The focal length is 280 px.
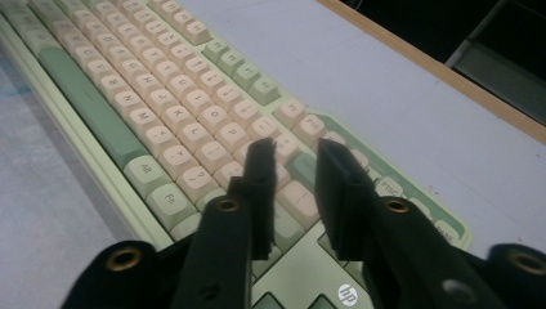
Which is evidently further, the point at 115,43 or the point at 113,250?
the point at 115,43

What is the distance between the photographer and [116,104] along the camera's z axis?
179mm

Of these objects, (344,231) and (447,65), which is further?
(447,65)

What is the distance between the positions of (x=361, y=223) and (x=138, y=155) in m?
0.133

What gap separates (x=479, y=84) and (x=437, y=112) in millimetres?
1384

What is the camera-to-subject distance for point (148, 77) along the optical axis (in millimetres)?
197

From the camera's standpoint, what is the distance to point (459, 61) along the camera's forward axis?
139.2 cm

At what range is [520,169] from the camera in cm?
27.9

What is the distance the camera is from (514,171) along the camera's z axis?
27.4 centimetres

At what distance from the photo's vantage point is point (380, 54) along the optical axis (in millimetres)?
362

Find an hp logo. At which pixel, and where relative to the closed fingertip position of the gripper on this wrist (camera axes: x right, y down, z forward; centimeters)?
(348, 294), offset (2.9, 6.4, 2.8)

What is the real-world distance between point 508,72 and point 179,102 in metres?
1.619

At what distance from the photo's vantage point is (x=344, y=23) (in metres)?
0.395

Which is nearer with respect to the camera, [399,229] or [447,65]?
[399,229]

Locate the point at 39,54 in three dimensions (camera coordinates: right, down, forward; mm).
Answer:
(-162, -69, 193)

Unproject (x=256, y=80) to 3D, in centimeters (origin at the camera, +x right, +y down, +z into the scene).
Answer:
(-1.2, -5.5, 20.9)

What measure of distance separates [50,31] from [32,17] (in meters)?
0.016

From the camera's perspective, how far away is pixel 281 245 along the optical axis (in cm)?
14.6
